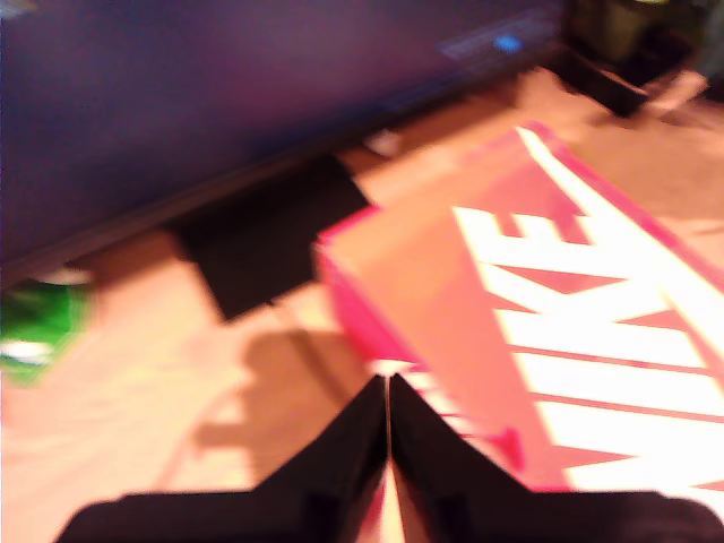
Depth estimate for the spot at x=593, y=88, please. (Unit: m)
0.588 meters
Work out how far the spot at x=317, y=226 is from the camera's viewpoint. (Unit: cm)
48.5 centimeters
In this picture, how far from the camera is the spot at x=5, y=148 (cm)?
27.0 centimeters
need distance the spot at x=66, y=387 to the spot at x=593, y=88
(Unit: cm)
60.8 centimeters
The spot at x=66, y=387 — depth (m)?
0.408 meters
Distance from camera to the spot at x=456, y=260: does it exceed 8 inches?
Yes
